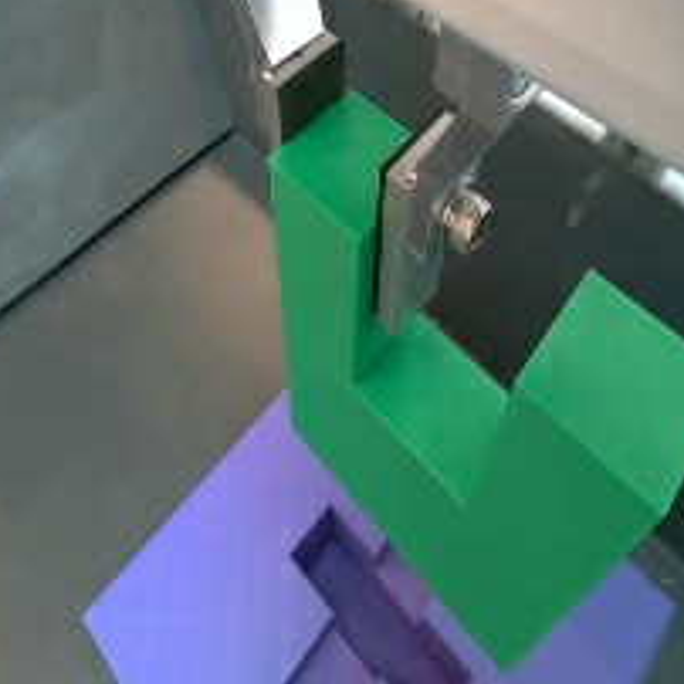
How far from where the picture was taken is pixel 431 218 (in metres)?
0.115

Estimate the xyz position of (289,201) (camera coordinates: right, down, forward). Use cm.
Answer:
(-1.3, -2.7, 13.4)

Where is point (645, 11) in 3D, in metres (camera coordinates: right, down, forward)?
(0.034, -0.028, 0.061)

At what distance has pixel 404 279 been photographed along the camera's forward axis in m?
0.127

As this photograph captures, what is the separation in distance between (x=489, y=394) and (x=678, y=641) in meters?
0.279

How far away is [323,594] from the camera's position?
327 mm

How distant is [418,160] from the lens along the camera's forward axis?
4.39 inches

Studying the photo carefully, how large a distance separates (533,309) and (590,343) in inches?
11.04

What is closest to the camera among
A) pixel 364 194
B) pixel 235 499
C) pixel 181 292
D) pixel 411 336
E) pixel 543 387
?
pixel 543 387

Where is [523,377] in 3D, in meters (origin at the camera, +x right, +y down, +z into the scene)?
(0.036, 0.005, 0.105)

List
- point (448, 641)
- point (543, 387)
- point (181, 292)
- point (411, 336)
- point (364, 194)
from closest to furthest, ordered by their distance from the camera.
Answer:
point (543, 387), point (364, 194), point (411, 336), point (448, 641), point (181, 292)

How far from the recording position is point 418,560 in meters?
0.182

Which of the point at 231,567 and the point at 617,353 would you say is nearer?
the point at 617,353

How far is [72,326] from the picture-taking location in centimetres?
43.1

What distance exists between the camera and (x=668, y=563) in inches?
14.03

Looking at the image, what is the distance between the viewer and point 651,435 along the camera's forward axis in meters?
0.099

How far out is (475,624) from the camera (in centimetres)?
17.3

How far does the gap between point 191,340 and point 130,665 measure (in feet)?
0.667

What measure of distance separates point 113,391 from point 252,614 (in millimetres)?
196

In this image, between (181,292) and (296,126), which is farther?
(181,292)

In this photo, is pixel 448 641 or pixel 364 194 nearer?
pixel 364 194

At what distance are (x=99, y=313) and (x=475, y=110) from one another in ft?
1.320

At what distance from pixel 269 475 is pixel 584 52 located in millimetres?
279
